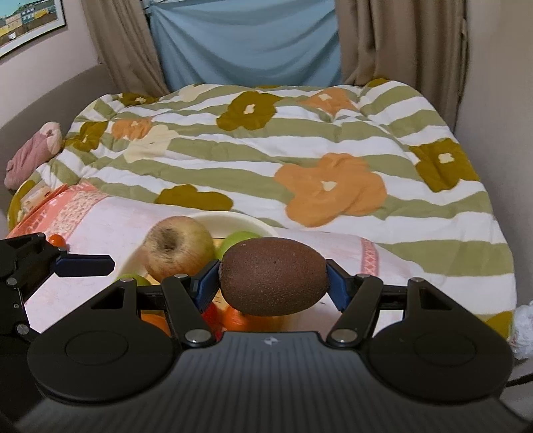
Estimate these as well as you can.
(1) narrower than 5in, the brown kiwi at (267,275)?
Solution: Yep
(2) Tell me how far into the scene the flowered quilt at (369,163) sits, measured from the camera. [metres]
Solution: Depth: 0.610m.
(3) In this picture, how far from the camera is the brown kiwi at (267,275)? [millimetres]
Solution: Around 114mm.
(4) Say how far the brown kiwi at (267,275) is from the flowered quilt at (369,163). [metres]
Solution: Somewhere around 0.579m.
